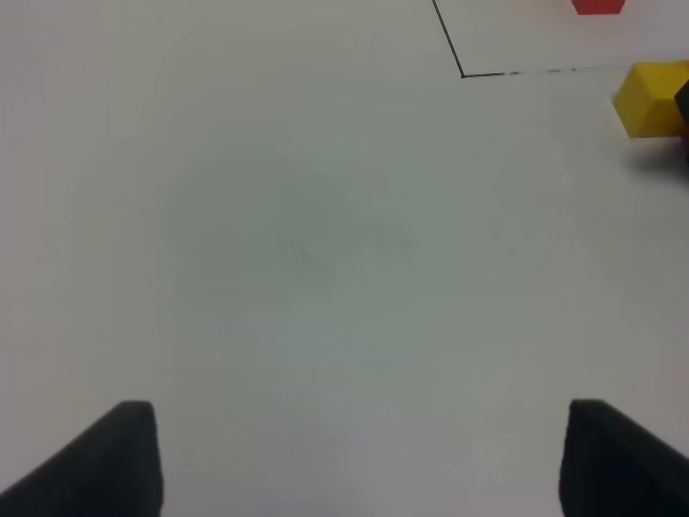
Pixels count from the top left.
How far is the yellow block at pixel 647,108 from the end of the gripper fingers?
About 429 millimetres from the yellow block at pixel 647,108.
